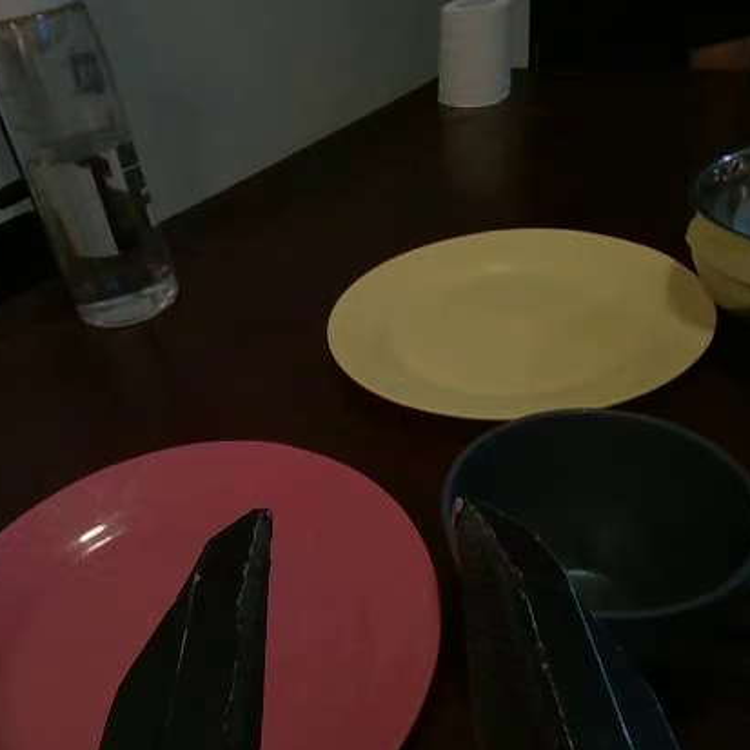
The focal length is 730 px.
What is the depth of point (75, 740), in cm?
25.0
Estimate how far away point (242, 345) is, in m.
0.454
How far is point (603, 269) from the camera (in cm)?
43.7
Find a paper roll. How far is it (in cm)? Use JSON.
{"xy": [467, 68], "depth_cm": 74.9}
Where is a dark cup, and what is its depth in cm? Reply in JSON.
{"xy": [652, 522], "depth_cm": 25.4}
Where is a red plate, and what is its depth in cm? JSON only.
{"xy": [28, 643], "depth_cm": 28.5}
